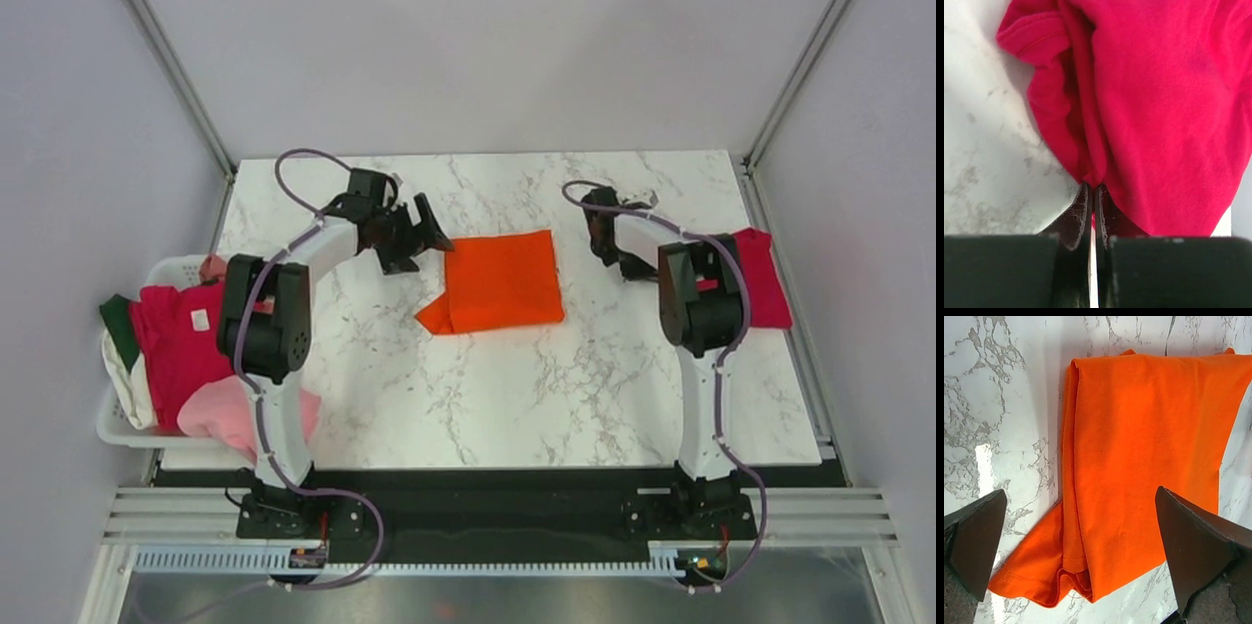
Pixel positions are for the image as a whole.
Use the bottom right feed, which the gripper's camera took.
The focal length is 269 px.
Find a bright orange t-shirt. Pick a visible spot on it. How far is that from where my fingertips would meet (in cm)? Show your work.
Where the fingertips would meet: at (1079, 494), depth ≈ 14.9 cm
Bright orange t-shirt: at (1154, 446), depth ≈ 20.8 cm
Forward = object depth - fingertip depth = 20.8 - 14.9 = 5.9 cm
Right of the fingertips ≈ 5.7 cm
Down from the fingertips ≈ -3.0 cm
Distance = √(forward² + right² + down²) = √(5.9² + 5.7² + (-3.0)²) = 8.7 cm
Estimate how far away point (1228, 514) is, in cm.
48.9
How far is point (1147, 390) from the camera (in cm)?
18.5
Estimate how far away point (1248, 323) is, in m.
0.291
